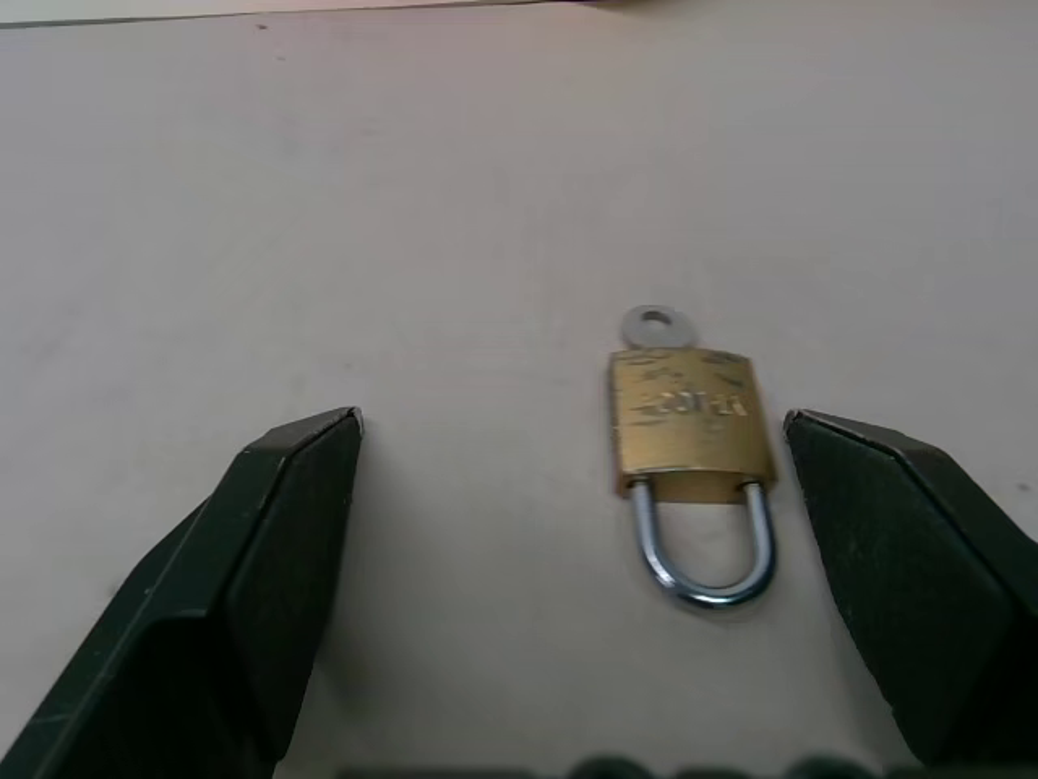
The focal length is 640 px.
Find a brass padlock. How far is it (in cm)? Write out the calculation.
Location: (690, 437)
Edge pixels: (616, 462), (769, 451)
Span in pixels = √((769 − 616)² + (462 − 451)²) = 153 px
Physical span ≈ 2.4 cm
Distance from the camera = focal length × physical span / span in pixels = 640 × 2.4 / 153 = 10.0 cm
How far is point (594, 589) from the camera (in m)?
0.092
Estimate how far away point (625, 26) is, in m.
0.198
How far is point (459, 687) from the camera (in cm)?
8.4
